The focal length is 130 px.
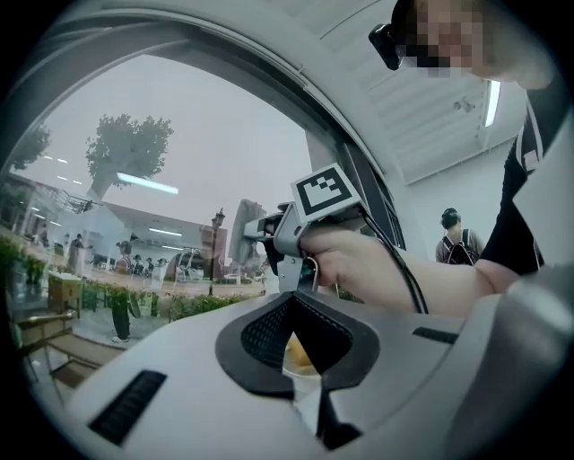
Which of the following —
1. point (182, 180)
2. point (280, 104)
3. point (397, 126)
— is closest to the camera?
point (182, 180)

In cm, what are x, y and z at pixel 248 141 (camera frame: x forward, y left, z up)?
(64.7, 21.6, 47.1)

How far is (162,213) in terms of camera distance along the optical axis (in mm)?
351

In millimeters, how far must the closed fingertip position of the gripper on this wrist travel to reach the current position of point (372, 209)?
1035

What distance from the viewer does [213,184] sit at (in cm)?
48.8

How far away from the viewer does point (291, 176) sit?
2.584ft

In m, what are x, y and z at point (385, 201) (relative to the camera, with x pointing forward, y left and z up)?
(1.103, -0.905, 0.248)

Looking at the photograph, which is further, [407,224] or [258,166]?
[407,224]

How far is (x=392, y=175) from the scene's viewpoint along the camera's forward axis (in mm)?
1575

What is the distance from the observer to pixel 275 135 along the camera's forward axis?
78.8 centimetres

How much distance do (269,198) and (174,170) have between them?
1.399ft

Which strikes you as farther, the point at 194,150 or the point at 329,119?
the point at 329,119

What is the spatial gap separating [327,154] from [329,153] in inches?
1.93

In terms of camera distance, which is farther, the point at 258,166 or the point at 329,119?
the point at 329,119

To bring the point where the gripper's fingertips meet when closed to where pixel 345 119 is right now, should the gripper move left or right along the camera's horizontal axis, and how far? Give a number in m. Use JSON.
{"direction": "right", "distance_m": 0.529}

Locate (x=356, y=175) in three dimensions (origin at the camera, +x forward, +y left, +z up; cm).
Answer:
(106.0, -58.7, 45.5)

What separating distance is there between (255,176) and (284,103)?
2.672 ft

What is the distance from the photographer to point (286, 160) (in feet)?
2.613

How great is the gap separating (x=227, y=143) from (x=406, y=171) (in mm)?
2848

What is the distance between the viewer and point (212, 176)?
0.491 m

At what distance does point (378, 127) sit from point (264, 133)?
1.348m

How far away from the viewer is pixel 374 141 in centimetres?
125.8

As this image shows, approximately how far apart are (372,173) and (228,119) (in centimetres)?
110.6

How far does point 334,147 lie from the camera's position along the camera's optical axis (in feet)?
4.116

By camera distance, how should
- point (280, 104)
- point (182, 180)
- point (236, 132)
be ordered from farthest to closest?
1. point (280, 104)
2. point (236, 132)
3. point (182, 180)

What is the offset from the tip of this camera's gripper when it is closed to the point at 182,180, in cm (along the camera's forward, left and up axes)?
(30.4, 40.3, 23.2)
